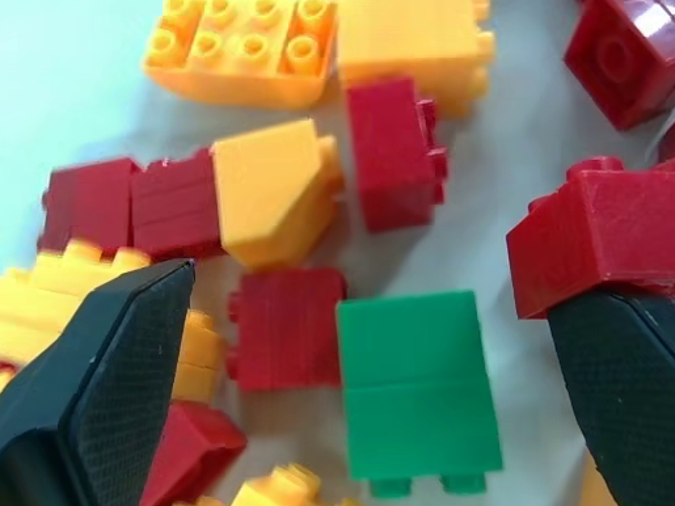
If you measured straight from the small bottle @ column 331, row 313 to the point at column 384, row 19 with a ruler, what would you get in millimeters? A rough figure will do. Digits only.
Not found.
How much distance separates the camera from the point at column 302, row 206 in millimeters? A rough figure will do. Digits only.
128
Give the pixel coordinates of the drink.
Not visible.
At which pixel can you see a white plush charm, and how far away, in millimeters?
White plush charm not visible.
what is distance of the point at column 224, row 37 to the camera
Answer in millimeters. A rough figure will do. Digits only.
154
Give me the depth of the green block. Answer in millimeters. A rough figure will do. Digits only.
104
